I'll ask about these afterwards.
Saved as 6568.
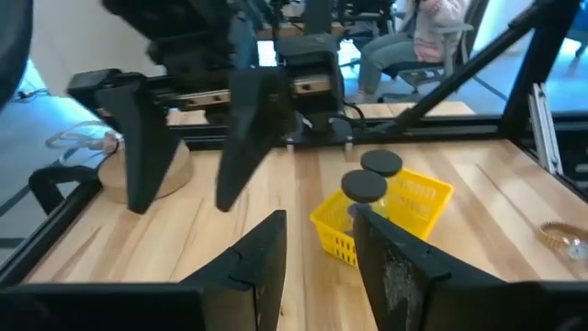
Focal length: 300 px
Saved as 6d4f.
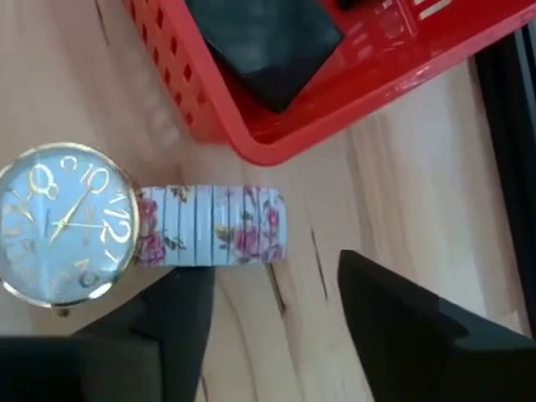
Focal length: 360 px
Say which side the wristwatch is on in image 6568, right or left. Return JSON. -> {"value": "right"}
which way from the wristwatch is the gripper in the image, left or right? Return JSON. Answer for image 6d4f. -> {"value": "right"}
